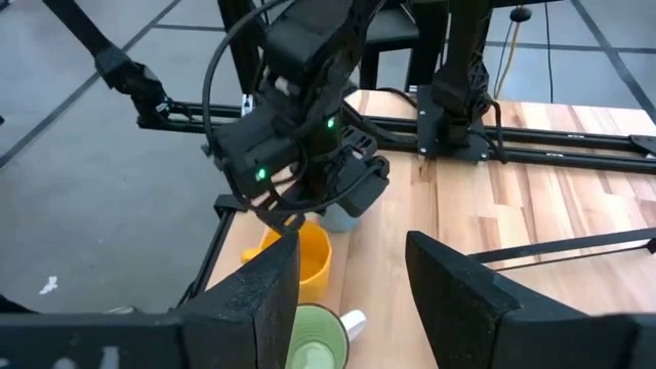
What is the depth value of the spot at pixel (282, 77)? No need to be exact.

Roughly 285 millimeters.

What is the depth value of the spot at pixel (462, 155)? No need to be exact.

Roughly 601 millimeters.

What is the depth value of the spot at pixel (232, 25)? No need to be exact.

Roughly 503 millimeters.

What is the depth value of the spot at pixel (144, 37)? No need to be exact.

Roughly 2824 millimeters.

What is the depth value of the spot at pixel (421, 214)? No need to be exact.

Roughly 552 millimeters.

